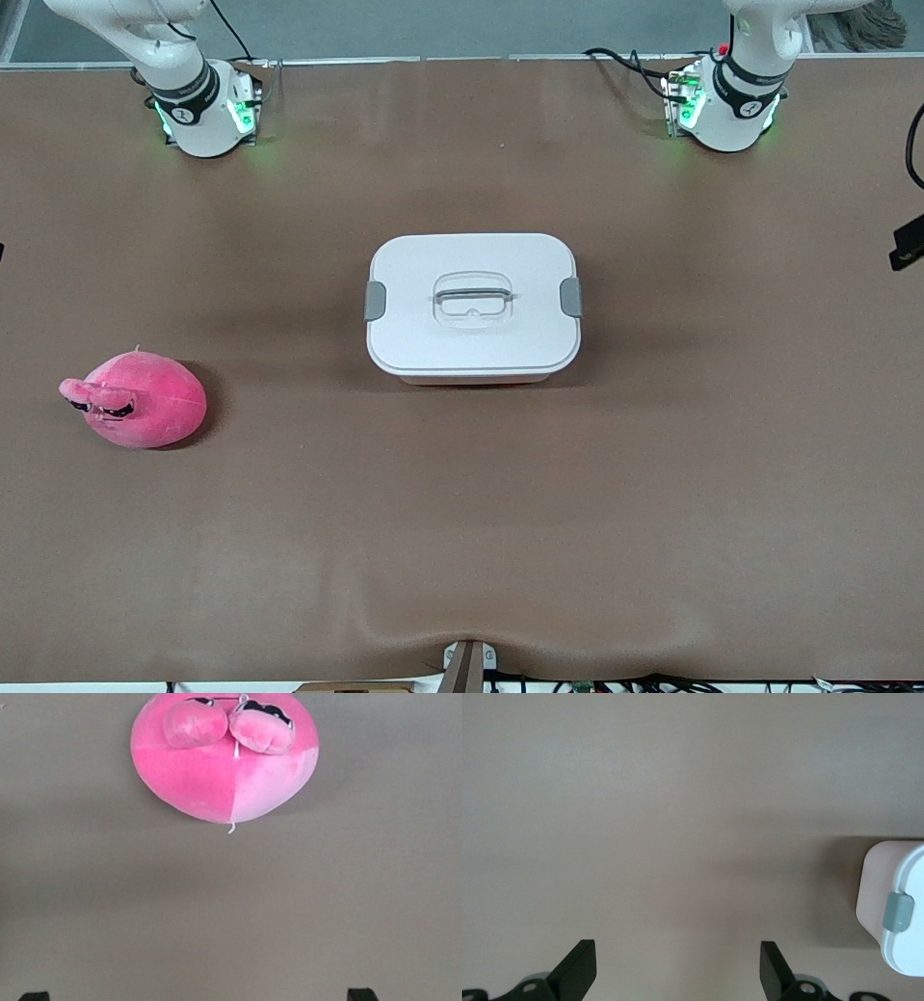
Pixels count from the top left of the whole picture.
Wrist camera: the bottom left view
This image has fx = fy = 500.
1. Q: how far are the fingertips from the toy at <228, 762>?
29.4cm
